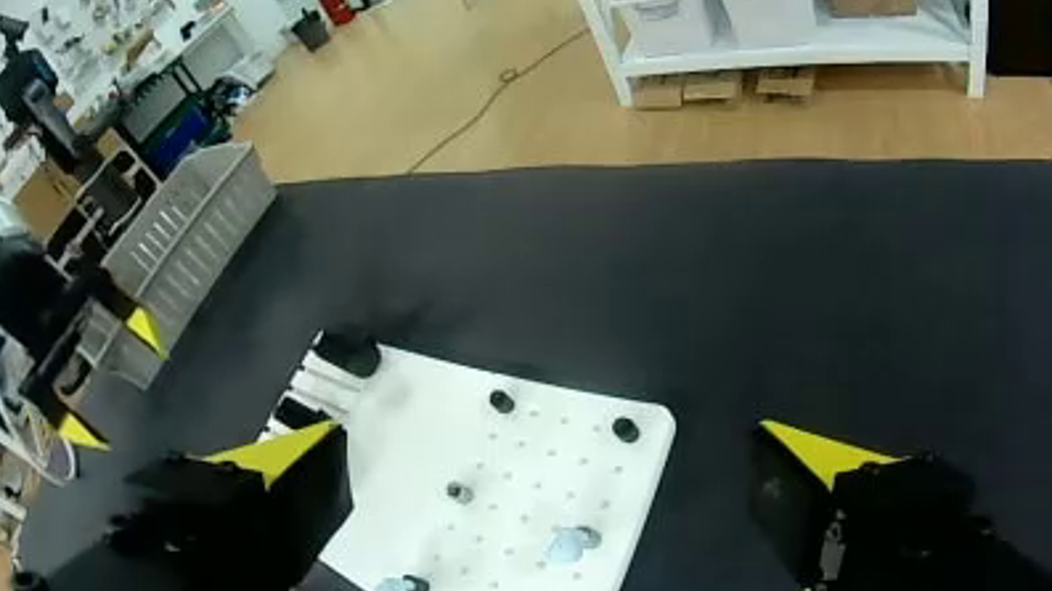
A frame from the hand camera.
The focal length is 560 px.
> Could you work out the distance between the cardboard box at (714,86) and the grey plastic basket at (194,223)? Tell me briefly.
Close to 148.5 cm.
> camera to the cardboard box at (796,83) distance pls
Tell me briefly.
Close to 150.7 cm.
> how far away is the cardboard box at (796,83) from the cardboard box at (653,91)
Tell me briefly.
About 47.9 cm, straight-line.
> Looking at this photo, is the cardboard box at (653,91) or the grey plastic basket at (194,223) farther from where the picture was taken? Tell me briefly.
the cardboard box
